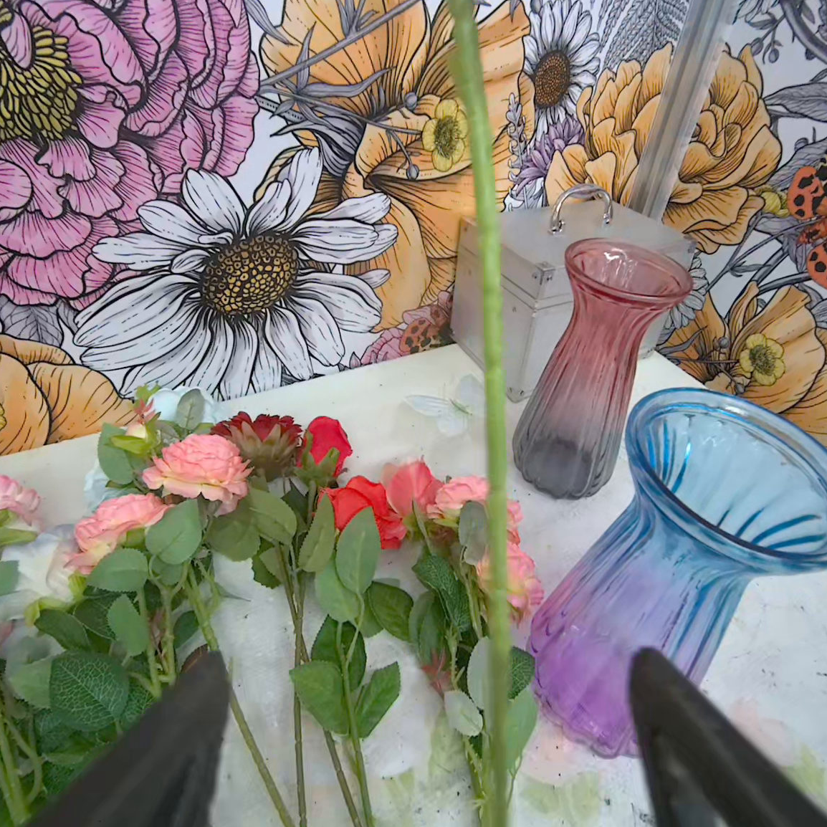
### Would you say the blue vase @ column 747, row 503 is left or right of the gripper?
right

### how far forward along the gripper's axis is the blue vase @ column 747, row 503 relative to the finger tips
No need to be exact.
0.13m

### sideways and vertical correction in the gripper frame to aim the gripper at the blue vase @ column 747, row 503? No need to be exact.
0.16m to the right and 0.06m down

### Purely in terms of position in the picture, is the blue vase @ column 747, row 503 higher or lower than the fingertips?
higher

